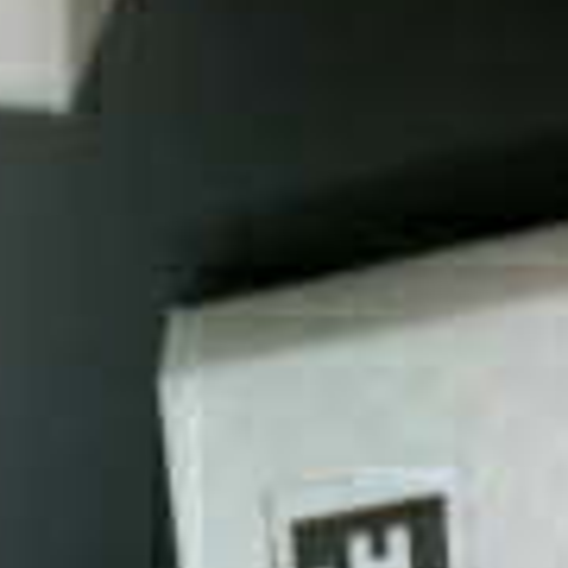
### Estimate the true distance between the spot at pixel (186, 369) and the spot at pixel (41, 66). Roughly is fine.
3 centimeters

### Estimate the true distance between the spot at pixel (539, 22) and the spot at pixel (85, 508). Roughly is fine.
7 centimeters

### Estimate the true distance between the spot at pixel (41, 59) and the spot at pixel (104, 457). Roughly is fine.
5 centimeters

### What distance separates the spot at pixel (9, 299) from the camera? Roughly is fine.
14 centimeters

